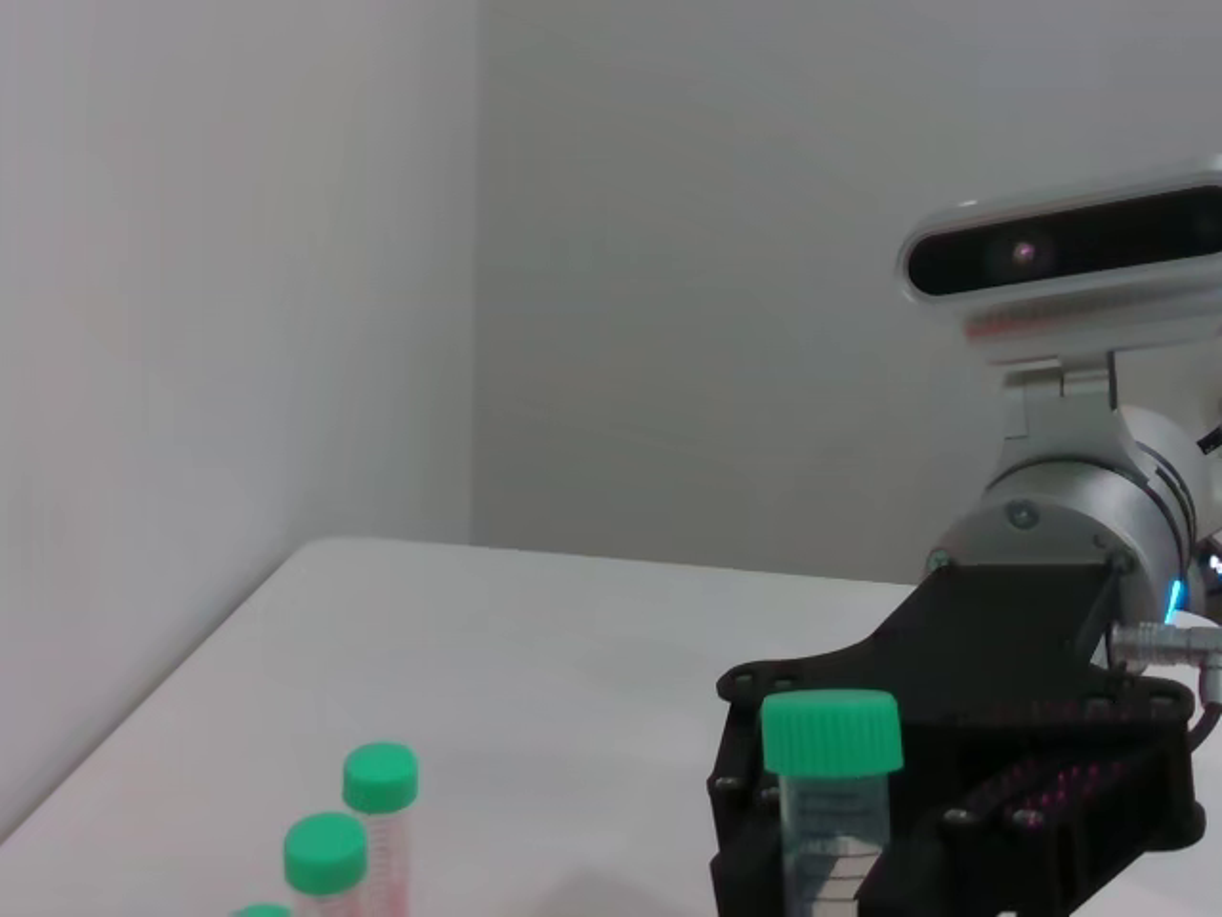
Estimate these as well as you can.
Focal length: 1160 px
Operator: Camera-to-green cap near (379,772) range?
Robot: 0.352 m
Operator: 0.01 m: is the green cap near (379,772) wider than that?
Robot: yes
